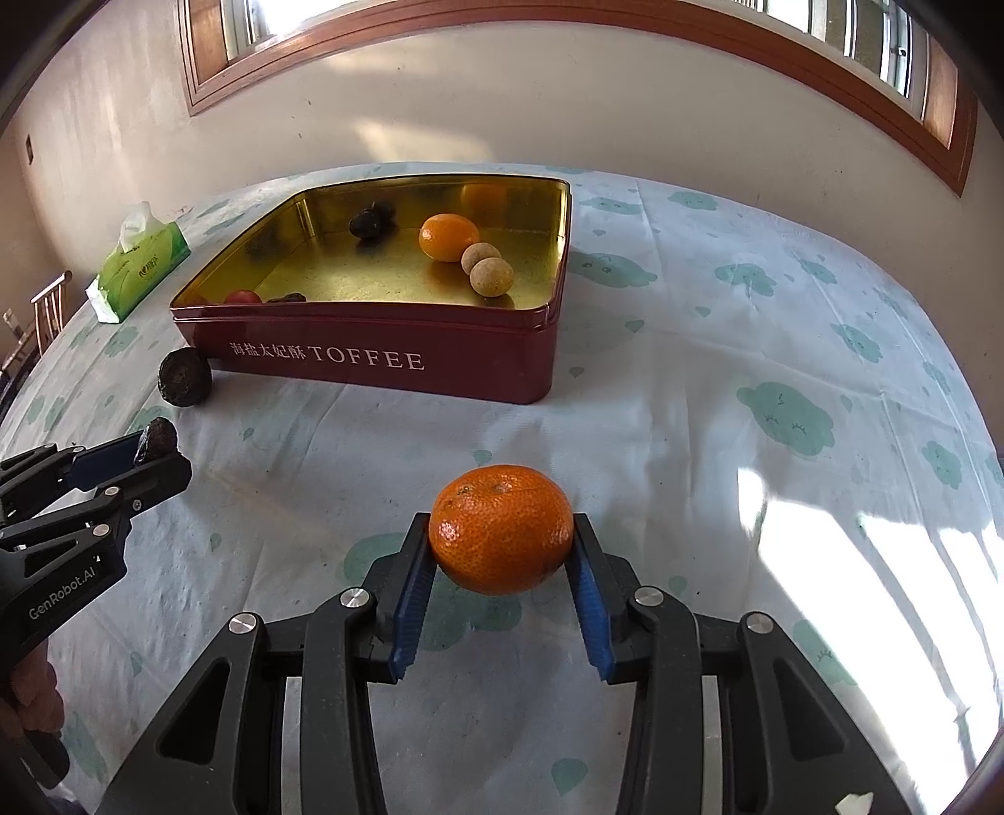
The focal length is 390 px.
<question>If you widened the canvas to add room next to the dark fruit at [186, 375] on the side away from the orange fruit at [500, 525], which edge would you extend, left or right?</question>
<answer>left</answer>
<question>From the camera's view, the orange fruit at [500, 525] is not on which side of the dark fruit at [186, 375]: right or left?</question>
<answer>left</answer>
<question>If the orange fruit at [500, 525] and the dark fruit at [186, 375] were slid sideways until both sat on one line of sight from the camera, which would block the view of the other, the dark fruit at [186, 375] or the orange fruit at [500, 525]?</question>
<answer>the orange fruit</answer>
